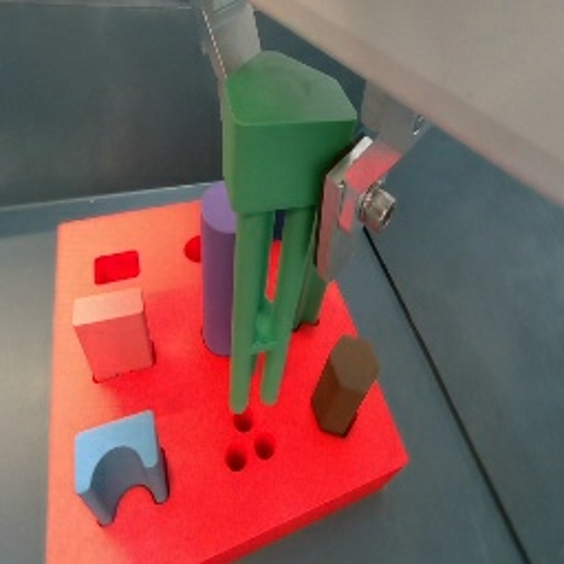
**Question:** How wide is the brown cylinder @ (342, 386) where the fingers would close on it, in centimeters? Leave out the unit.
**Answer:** 3.0

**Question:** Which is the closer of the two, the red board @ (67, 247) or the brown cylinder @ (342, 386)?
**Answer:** brown cylinder

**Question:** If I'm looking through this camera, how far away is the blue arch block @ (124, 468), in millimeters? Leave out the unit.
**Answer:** 192

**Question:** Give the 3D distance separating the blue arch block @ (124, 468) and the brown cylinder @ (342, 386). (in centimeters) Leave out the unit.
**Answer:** 13.1

